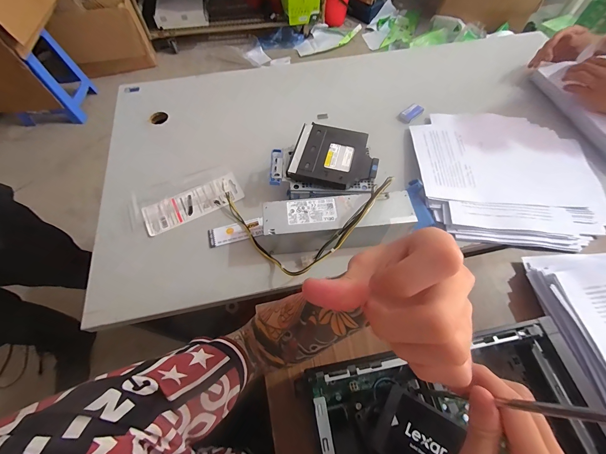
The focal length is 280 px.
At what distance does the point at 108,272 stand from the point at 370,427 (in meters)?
0.462

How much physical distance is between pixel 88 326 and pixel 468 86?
95.3 cm

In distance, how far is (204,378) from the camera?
27.9 cm

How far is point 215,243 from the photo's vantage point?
492 millimetres

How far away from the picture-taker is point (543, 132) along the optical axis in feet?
2.004

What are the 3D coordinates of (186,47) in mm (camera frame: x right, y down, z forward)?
(-871, -1345, 2072)

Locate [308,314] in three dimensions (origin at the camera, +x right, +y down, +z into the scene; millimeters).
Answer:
(6, 91, 290)

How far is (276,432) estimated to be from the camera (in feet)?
1.251

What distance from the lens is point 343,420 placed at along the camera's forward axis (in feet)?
1.030

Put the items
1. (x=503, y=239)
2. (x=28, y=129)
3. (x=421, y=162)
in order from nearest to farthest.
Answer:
(x=503, y=239) → (x=421, y=162) → (x=28, y=129)

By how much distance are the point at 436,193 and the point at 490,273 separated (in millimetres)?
162

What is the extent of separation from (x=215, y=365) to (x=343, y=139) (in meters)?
0.430

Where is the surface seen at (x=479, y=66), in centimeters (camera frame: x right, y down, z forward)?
(48.4, -44.1, 76.1)

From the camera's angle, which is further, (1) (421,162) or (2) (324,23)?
(2) (324,23)

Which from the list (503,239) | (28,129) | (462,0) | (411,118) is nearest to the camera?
(503,239)

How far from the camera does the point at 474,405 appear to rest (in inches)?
7.81

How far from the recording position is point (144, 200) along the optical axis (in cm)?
52.3

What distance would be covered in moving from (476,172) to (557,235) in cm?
16.9

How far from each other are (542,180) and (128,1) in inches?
95.36

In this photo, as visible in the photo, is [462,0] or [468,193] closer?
[468,193]

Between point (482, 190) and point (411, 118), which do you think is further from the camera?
point (411, 118)

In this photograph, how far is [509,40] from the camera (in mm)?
852

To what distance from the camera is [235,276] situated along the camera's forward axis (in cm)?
46.6
